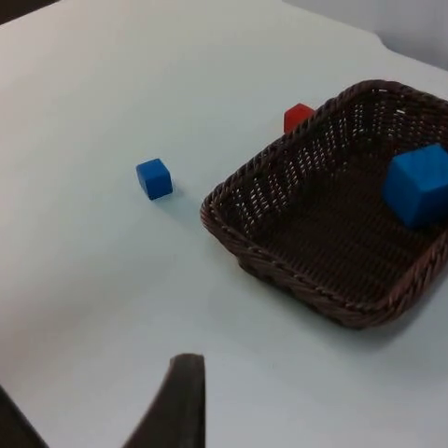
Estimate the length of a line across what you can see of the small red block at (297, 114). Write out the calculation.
Physical size ≈ 3.3 cm
Opposite edges: (284, 124), (308, 106)
Size in the image = √((308 - 284)² + (124 - 106)²) = 30 px
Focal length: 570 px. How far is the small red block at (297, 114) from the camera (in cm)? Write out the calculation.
Distance from the camera = focal length × physical size / size in the image = 570 × 3.3 / 30 = 62.7 cm
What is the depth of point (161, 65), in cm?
80.7
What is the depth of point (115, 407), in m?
0.437
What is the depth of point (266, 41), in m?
0.837
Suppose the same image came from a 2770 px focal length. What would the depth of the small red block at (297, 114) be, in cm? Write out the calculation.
Distance from the camera = focal length × physical size / size in the image = 2770 × 3.3 / 30 = 304.7 cm
